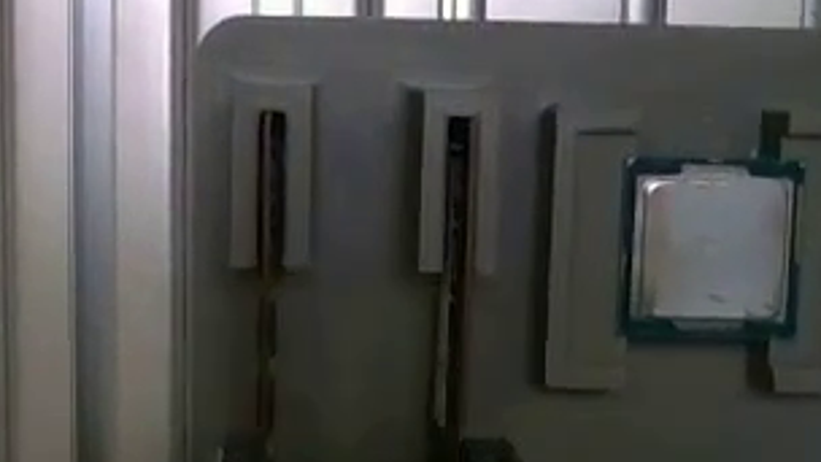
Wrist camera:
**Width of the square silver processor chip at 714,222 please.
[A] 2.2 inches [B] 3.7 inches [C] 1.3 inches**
C

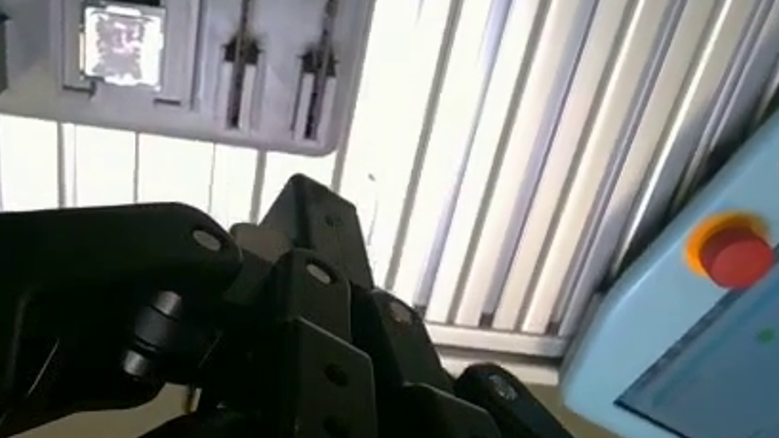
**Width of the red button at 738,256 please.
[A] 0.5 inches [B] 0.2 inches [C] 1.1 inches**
C

